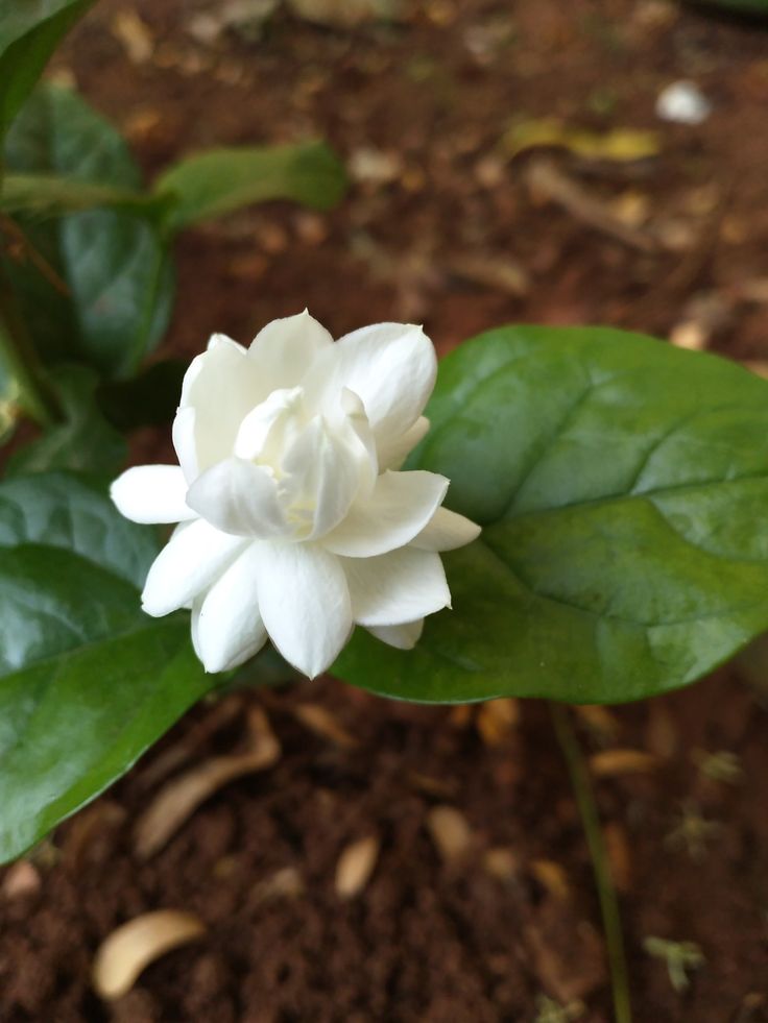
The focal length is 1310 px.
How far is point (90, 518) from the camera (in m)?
0.17
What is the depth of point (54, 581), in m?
0.16
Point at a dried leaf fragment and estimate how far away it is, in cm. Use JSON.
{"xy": [201, 787], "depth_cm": 20.6}
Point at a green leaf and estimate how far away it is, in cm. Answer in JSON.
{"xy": [250, 179], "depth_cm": 21.7}
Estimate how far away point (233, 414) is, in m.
0.14
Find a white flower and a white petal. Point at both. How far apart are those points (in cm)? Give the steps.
White flower: pixel (300, 495), depth: about 13.2 cm
White petal: pixel (304, 604), depth: about 13.5 cm
Gap across the image: about 1.1 cm
Depth gap = 13.5 - 13.2 = 0.3 cm
Total distance = sqrt(gap across the image^2 + depth gap^2) = sqrt(1.1^2 + 0.3^2) = 1.1 cm
